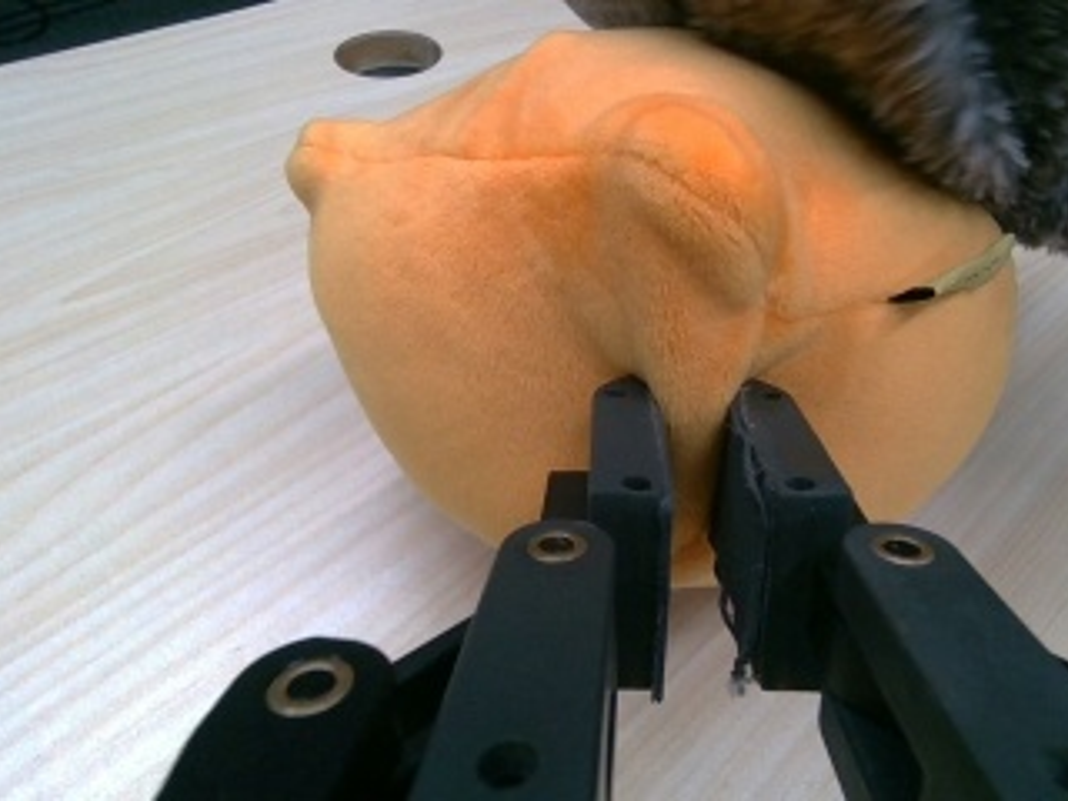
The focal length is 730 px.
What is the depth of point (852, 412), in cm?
11.1
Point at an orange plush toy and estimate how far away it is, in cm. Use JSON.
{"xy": [622, 215], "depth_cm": 9.0}
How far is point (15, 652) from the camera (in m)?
0.155
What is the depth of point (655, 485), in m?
0.078
